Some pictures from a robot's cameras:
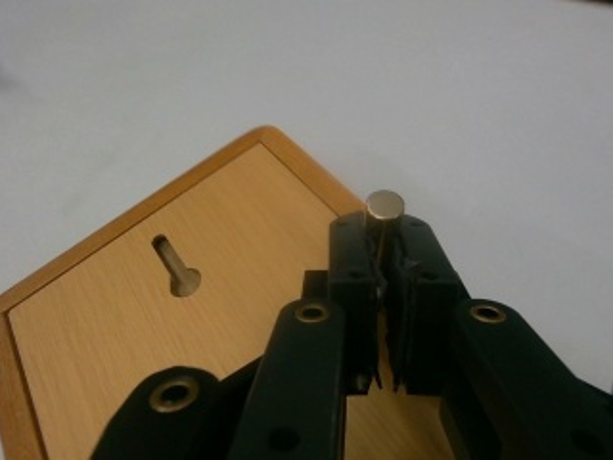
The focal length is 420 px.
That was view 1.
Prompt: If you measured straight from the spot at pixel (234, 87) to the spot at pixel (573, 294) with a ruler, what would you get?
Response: Roughly 242 millimeters in a straight line.

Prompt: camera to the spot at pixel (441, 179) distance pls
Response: Around 205 millimeters.

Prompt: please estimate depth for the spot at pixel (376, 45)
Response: I'd estimate 310 millimeters.

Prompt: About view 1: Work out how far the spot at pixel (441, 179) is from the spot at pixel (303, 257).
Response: Estimated: 119 millimeters.

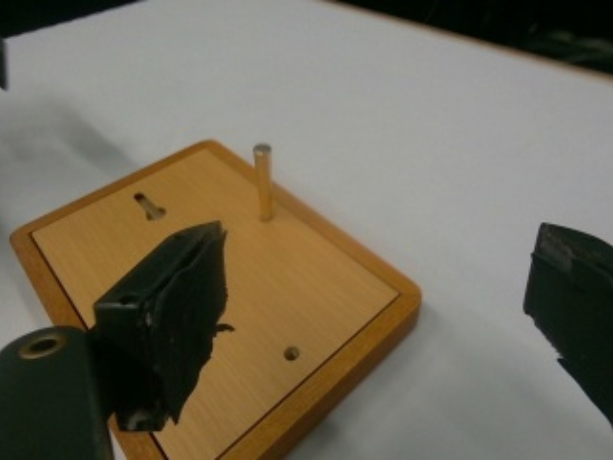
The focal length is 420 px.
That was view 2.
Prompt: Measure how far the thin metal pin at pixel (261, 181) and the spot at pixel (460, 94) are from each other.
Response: It comes to 217 millimeters.

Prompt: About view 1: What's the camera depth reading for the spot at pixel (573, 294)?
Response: 153 millimeters.

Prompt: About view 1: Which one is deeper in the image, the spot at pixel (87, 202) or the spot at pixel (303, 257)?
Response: It's the spot at pixel (87, 202).

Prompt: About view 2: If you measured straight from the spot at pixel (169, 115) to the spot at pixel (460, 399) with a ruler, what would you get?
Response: About 288 millimeters, straight-line.

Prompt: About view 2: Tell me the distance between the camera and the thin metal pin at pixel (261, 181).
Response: That's 193 millimeters.

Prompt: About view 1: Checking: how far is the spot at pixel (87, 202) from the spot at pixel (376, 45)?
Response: It's about 225 millimeters.

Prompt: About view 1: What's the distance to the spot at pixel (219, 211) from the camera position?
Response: Roughly 133 millimeters.

